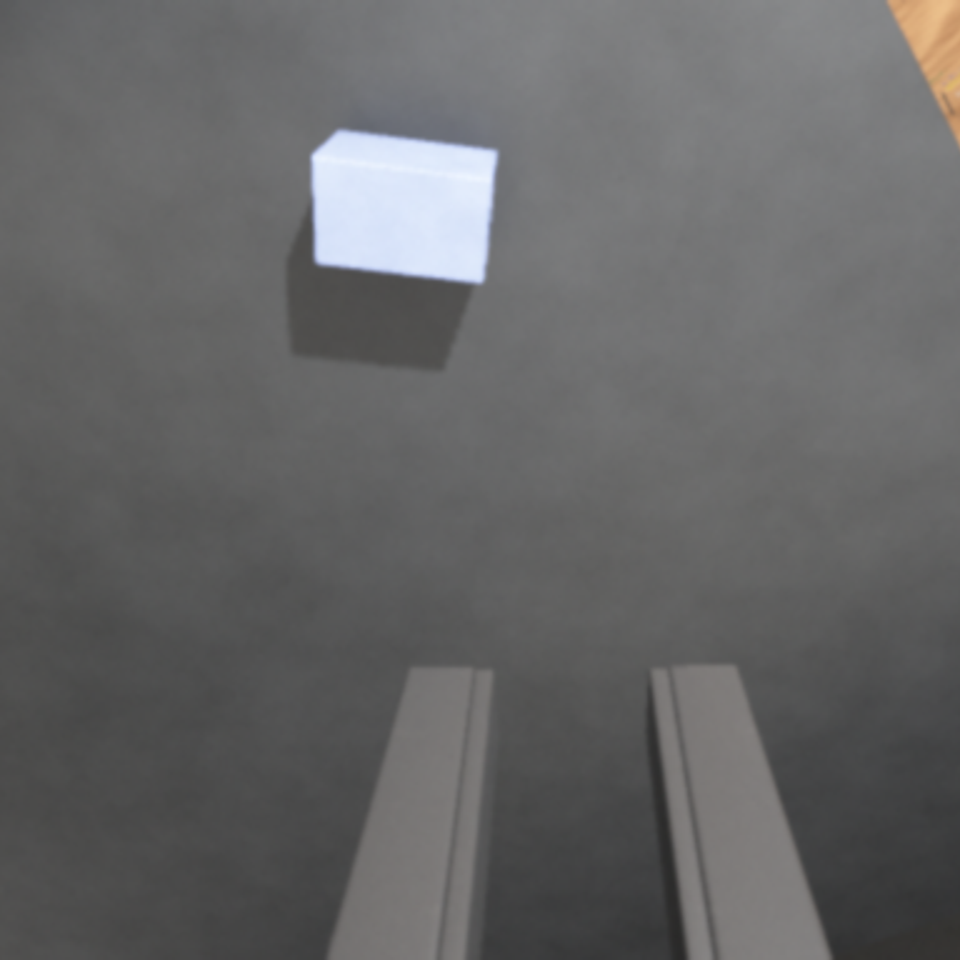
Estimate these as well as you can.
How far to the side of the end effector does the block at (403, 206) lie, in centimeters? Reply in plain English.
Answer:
I need to move sideways to line up with the block at (403, 206), and the move is 6.7 centimeters to the left.
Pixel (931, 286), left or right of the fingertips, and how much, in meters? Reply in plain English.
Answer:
In the left-right direction, pixel (931, 286) is displaced from the claw by 0.192 meters to the right.
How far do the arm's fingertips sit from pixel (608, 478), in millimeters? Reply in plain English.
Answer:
The straight-line distance between the gripper tips and pixel (608, 478) is 371 millimeters.
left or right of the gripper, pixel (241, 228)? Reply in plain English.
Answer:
With the gripper as reference, pixel (241, 228) sits to the left.
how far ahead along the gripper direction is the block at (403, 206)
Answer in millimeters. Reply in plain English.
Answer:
Moving straight along its axis, the tool tip reaches the level of the block at (403, 206) after 264 millimeters.
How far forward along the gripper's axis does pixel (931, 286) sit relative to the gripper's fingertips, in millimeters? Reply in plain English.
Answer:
The forward offset of pixel (931, 286) from the gripper's fingertips along the tool axis is 327 millimeters.
